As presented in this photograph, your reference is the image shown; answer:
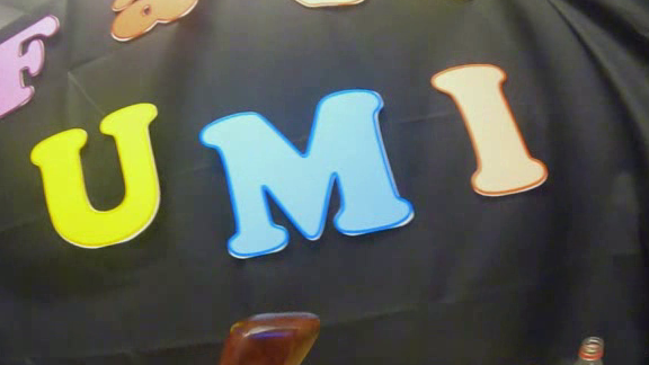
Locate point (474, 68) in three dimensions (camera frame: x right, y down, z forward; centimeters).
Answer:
(33.6, -29.4, 70.5)

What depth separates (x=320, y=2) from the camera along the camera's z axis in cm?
73.3

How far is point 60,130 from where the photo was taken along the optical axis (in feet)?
2.179

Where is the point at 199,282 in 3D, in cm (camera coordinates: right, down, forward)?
(-23.3, 21.1, 62.5)

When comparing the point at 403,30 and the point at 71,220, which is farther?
the point at 403,30

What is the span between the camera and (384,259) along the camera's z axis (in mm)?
640

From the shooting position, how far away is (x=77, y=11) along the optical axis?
72.7 cm

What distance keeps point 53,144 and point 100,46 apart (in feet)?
0.983

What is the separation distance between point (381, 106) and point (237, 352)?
2.155ft

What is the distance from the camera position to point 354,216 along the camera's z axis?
651 mm

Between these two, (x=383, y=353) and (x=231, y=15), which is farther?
(x=231, y=15)

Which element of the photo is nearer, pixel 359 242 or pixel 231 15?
pixel 359 242

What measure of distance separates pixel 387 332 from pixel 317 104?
1.648 ft

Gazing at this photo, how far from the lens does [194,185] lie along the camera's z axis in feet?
2.151

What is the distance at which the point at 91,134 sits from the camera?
2.190 ft

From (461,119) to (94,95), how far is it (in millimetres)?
776

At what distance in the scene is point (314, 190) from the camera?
25.89 inches

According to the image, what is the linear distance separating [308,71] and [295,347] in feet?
2.245

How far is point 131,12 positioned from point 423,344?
1.069 meters

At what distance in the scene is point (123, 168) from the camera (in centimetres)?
65.5

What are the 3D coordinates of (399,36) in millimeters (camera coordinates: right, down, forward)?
(178, -362, 717)
